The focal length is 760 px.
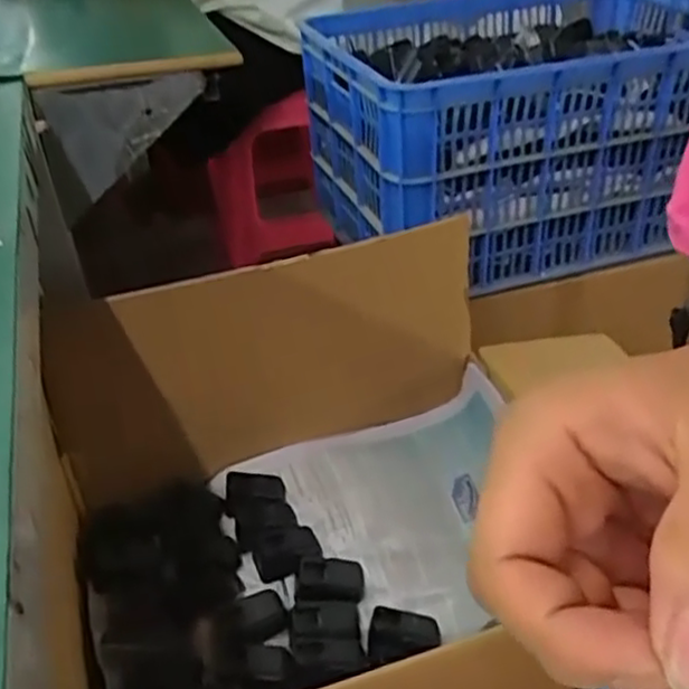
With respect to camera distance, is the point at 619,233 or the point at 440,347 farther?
the point at 619,233

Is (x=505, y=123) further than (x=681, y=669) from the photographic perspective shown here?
Yes

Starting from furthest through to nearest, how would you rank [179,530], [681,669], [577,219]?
1. [577,219]
2. [179,530]
3. [681,669]

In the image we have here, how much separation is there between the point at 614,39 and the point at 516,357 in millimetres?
534

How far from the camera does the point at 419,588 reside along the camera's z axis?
758 millimetres

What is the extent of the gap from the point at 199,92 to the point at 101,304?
0.314 m

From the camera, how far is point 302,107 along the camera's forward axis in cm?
159.9

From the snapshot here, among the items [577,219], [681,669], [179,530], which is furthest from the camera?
[577,219]

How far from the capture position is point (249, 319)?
79.9 cm

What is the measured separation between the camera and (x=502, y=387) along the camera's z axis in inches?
34.87

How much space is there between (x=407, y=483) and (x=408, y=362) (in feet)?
0.464

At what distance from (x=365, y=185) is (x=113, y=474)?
0.480m

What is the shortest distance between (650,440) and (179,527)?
731 mm

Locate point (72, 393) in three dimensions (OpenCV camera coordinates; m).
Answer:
(-0.281, 0.050, 0.782)

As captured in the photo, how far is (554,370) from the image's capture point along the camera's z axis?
918 mm

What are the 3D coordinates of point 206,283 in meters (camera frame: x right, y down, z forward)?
(-0.138, -0.061, 0.754)

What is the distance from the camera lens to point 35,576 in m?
0.649

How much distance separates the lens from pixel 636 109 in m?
0.928

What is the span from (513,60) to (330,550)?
26.82 inches

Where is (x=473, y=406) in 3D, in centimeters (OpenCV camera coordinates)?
(15.5, 7.5, 91.0)

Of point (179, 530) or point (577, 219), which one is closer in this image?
point (179, 530)

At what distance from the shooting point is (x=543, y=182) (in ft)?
3.103

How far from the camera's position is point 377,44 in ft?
3.744
